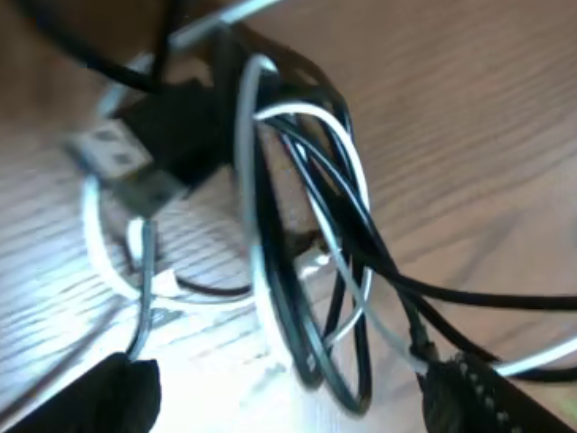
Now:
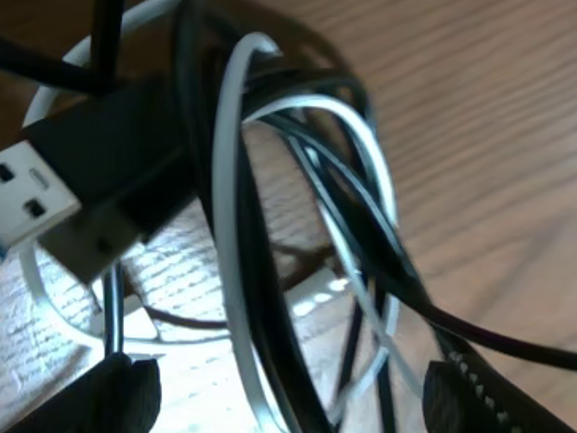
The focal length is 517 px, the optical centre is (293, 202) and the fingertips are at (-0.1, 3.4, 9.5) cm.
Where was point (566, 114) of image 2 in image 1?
[513, 129]
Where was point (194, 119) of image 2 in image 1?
[220, 115]
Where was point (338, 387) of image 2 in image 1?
[324, 335]
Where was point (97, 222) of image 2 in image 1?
[154, 184]
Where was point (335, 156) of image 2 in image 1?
[321, 153]
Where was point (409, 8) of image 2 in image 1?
[379, 40]
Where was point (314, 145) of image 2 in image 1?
[304, 143]
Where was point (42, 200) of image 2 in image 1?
[130, 155]
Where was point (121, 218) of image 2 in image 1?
[170, 177]
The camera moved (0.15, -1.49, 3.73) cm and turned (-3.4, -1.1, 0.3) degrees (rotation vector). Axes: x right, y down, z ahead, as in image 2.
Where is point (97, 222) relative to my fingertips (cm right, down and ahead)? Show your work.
In image 1: (154, 184)
Lens distortion: small
With the camera's turn undone = (154, 184) rotated by (3.4, 1.1, -0.3) degrees = (164, 154)
Shift in y = 154 − 222 = -68 px
Pixels from centre = 154 − 202 = -48 px
Depth = (focal length × move down − pixels from centre × move ahead) ÷ shift = (517 × (-1.49) − (-48) × 3.73) ÷ (-68) = (-770.33 − (-179.04)) ÷ (-68) = -591.29 ÷ (-68) = 8.7 cm
Right of the camera = (x − centre x) × depth ÷ focal length = (97 − 293) × 8.7 ÷ 517 = -3.3 cm
Down from the camera = (y − centre y) × depth ÷ focal length = (222 − 202) × 8.7 ÷ 517 = 0.3 cm
From the fingertips = (right, down, depth) − fingertips = (-3.3, 0.3, 8.7) − (-0.1, 3.4, 9.5) = (-3.2, -3.1, -0.8) cm
Between the fingers? no
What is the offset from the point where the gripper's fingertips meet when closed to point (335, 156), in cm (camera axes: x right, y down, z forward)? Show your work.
In image 1: (321, 153)
Lens distortion: small
With the camera's turn undone = (321, 153) rotated by (3.4, 1.1, -0.3) degrees = (331, 122)
Shift in y = 122 − 156 = -34 px
Pixels from centre = 122 − 202 = -80 px
Depth = (focal length × move down − pixels from centre × move ahead) ÷ shift = (517 × (-1.49) − (-80) × 3.73) ÷ (-34) = (-770.33 − (-298.4)) ÷ (-34) = -471.93 ÷ (-34) = 13.9 cm
Right of the camera = (x − centre x) × depth ÷ focal length = (335 − 293) × 13.9 ÷ 517 = 1.1 cm
Down from the camera = (y − centre y) × depth ÷ focal length = (156 − 202) × 13.9 ÷ 517 = -1.2 cm
From the fingertips = (right, down, depth) − fingertips = (1.1, -1.2, 13.9) − (-0.1, 3.4, 9.5) = (1.2, -4.6, 4.4) cm
Between the fingers? no
